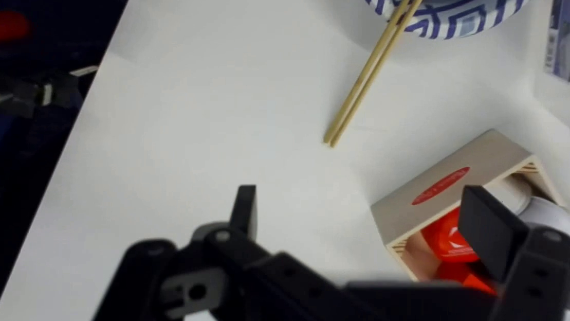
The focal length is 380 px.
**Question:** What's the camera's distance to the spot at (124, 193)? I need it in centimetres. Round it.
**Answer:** Around 35 cm

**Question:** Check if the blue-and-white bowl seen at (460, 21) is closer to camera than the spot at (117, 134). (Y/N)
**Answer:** Y

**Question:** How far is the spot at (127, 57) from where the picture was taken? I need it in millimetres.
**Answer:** Around 308 mm

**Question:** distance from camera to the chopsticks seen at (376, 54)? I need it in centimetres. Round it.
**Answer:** Around 30 cm

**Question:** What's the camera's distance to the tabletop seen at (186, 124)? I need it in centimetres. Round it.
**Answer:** Around 33 cm

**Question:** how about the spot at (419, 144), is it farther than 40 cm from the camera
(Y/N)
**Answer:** N

